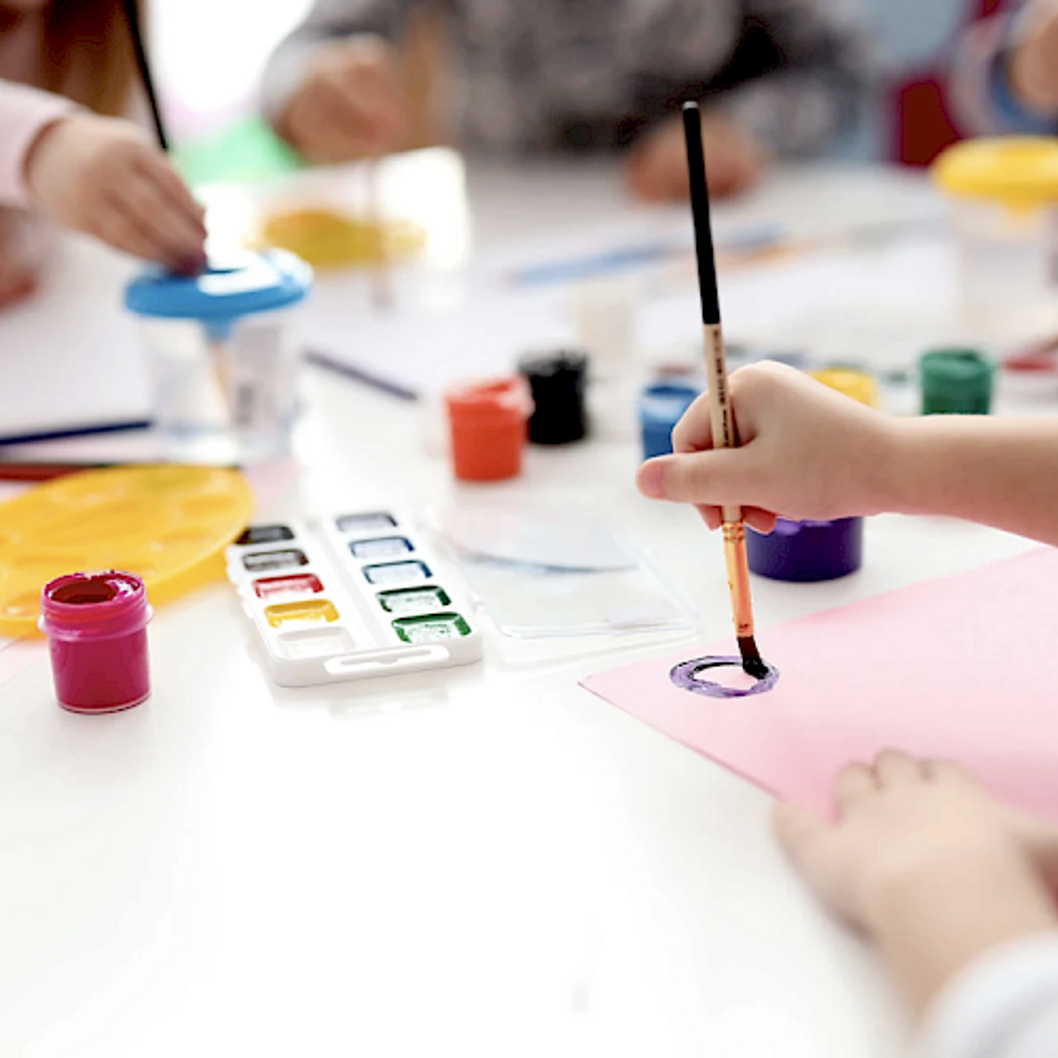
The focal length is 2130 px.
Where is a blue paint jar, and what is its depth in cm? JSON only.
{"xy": [807, 551], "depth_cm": 71.6}
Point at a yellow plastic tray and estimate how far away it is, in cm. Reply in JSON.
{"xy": [339, 238], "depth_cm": 122.0}
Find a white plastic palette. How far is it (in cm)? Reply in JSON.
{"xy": [348, 599], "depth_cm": 70.8}
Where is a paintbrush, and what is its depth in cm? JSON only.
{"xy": [718, 392], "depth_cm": 63.3}
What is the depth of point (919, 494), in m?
0.63
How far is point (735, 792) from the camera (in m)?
0.60
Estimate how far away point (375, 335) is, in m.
1.05
